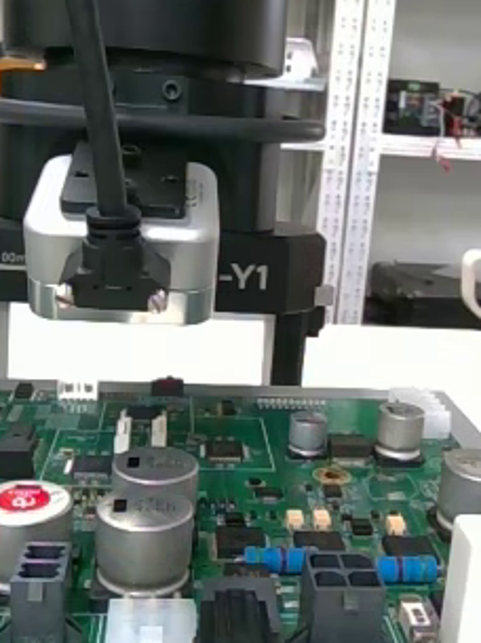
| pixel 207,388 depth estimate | 0.273 m |
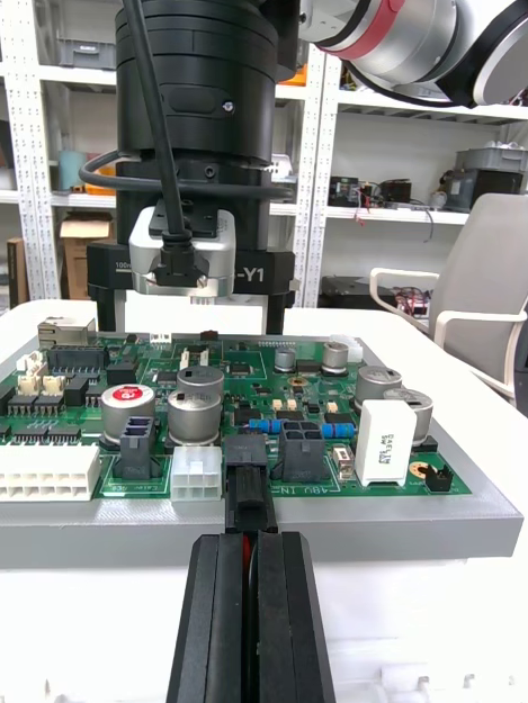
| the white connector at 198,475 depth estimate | 0.135 m |
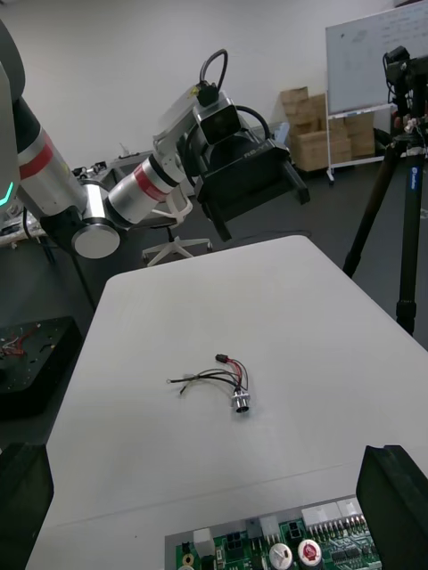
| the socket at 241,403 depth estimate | 0.626 m |
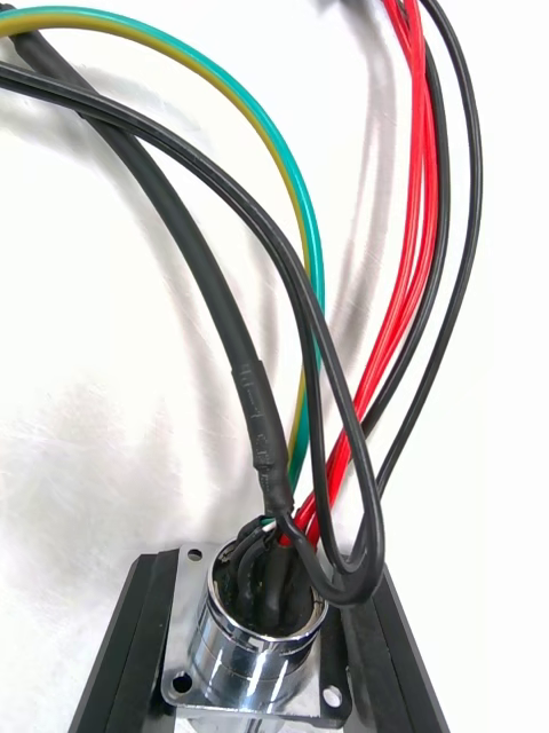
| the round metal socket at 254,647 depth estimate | 0.081 m |
